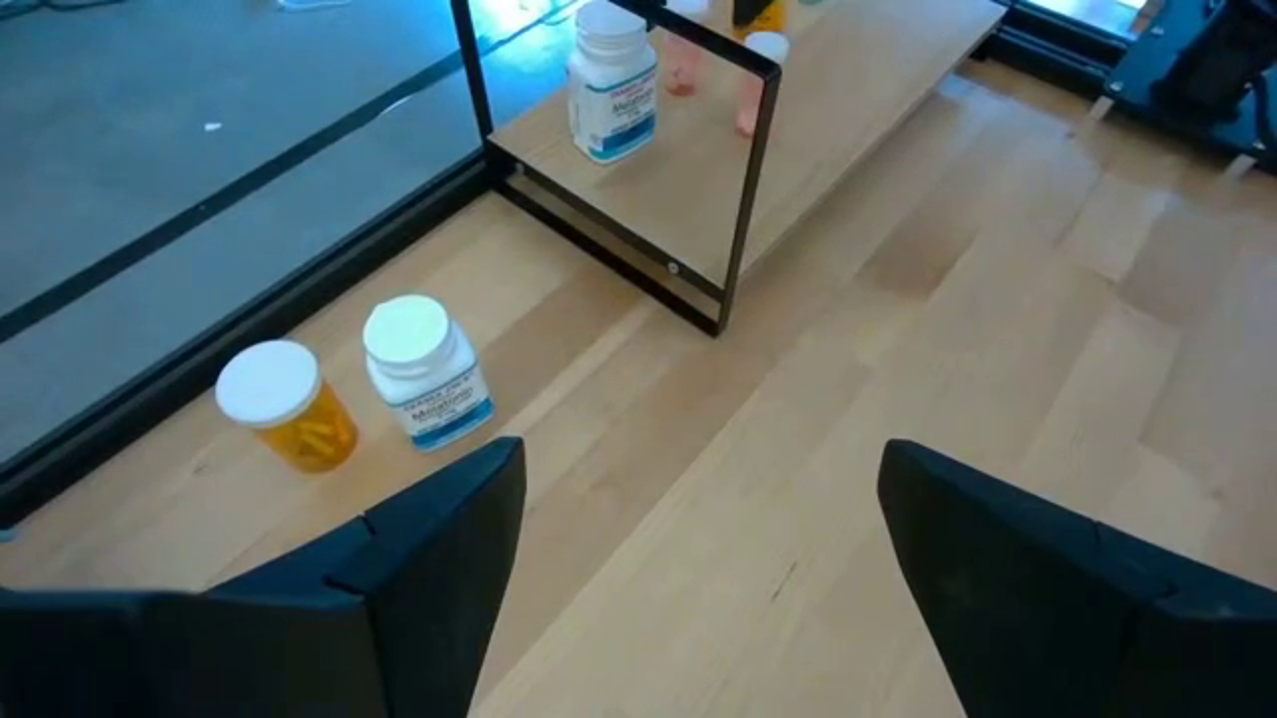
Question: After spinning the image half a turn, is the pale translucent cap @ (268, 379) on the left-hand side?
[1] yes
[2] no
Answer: [2] no

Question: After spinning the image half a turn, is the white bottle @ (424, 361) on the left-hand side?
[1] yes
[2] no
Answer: [2] no

